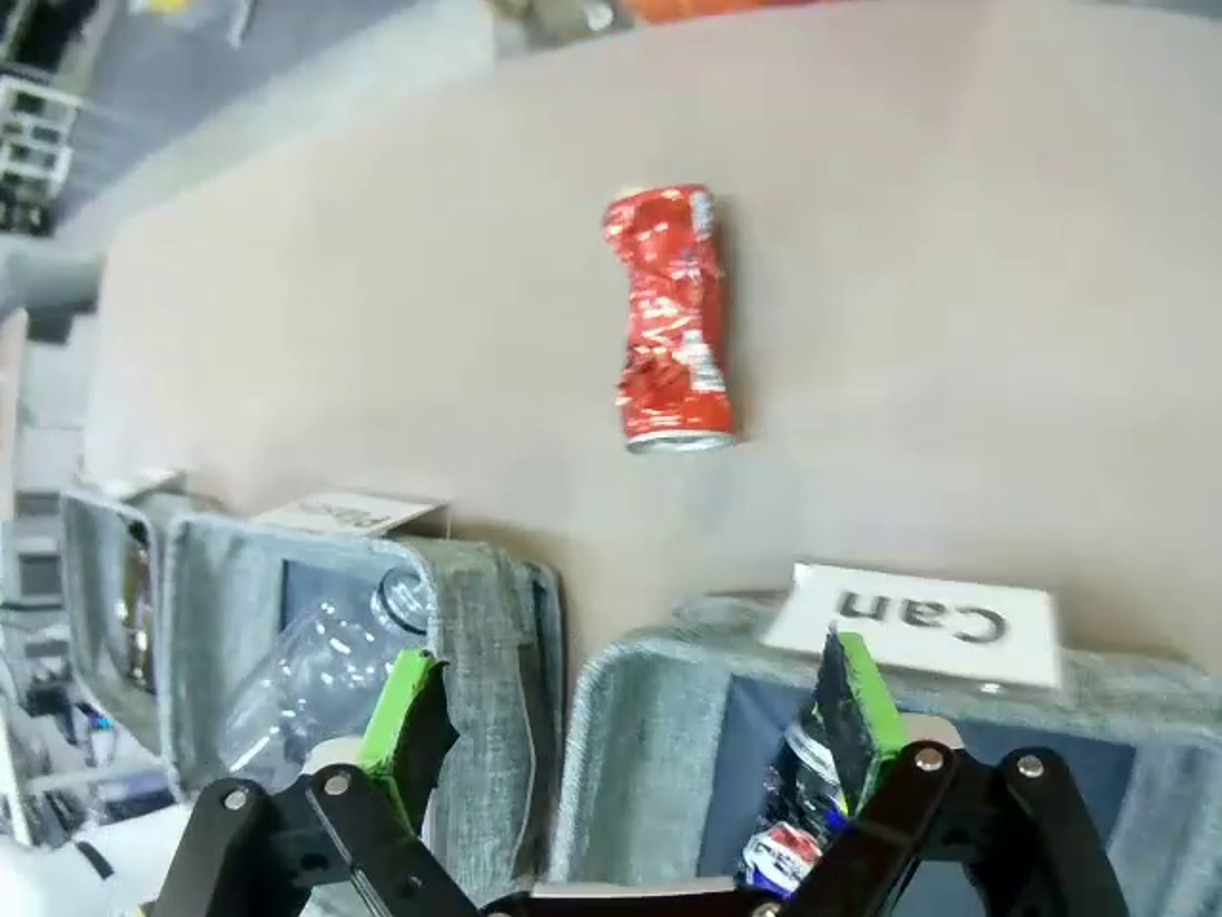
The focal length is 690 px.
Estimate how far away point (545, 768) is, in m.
0.340
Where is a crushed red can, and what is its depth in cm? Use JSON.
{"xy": [673, 400], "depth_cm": 29.6}
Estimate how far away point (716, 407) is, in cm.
29.2
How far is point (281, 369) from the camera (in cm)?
49.5
